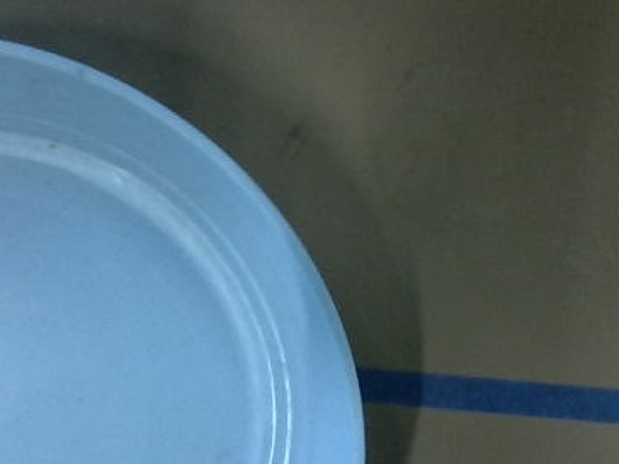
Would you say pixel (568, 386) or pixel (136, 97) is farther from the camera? pixel (568, 386)
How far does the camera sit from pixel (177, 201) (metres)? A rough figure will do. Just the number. 0.19
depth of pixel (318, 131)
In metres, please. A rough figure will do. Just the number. 0.20
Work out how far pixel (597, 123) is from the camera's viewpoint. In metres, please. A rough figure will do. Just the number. 0.20
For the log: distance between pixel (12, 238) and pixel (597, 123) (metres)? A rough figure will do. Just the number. 0.15
